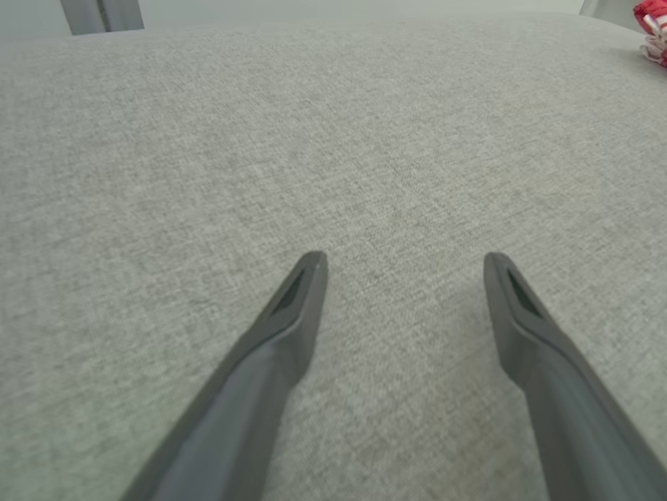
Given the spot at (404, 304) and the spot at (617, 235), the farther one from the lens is the spot at (617, 235).
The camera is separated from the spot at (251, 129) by 149 mm.
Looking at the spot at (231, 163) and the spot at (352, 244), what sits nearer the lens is the spot at (352, 244).
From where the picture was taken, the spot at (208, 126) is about 149 mm away.
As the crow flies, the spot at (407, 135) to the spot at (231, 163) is 68 mm.
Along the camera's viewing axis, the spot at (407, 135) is 153 mm out.
